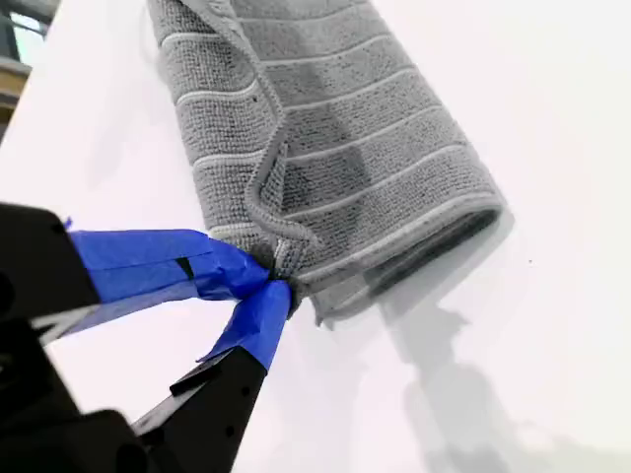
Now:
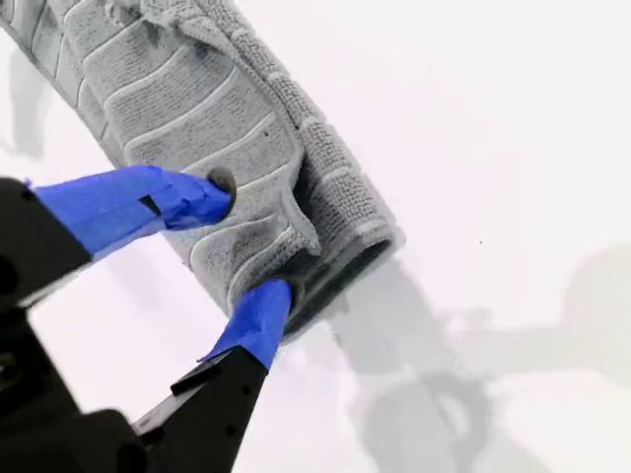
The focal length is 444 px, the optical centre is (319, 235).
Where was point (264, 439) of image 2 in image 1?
[299, 410]
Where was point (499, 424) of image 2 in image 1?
[517, 443]
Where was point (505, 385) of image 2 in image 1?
[531, 408]
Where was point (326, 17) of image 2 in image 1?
[446, 59]
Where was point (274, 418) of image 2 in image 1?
[313, 392]
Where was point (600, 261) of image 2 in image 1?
out of view
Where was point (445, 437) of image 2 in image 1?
[464, 444]
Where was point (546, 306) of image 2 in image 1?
[585, 343]
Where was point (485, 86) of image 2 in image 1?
[571, 139]
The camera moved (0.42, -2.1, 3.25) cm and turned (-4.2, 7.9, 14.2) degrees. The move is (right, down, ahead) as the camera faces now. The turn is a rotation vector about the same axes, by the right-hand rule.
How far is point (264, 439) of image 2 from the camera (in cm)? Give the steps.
Same point in image 1: (299, 410)
Lens distortion: small
With the camera's turn undone = (299, 410) rotated by (4.2, -7.9, -14.2) degrees = (278, 382)
Shift in y = 382 - 439 = -57 px
Pixels from centre = 382 - 235 = 147 px
Depth = (focal length * move down - pixels from centre * move ahead) / shift = (444 * (-2.1) - 147 * 3.25) / (-57) = (-932.4 - 477.75) / (-57) = -1410.15 / (-57) = 24.7 cm
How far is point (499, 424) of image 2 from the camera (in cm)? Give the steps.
Same point in image 1: (517, 443)
Lens distortion: small
With the camera's turn undone = (517, 443) rotated by (4.2, -7.9, -14.2) degrees = (481, 352)
Shift in y = 352 - 424 = -72 px
Pixels from centre = 352 - 235 = 117 px
Depth = (focal length * move down - pixels from centre * move ahead) / shift = (444 * (-2.1) - 117 * 3.25) / (-72) = (-932.4 - 380.25) / (-72) = -1312.65 / (-72) = 18.2 cm
